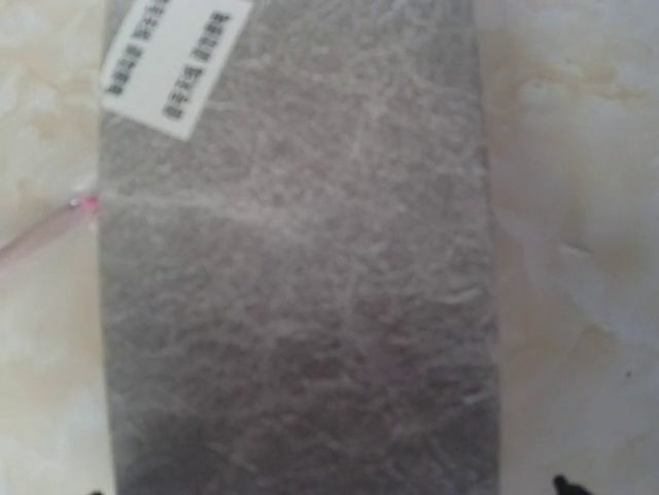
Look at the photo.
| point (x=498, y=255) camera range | 12 centimetres. |
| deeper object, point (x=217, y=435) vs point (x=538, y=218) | Point (x=538, y=218). |
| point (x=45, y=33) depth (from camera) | 12 centimetres. |
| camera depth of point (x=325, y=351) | 8 centimetres. |
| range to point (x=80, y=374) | 12 centimetres. |
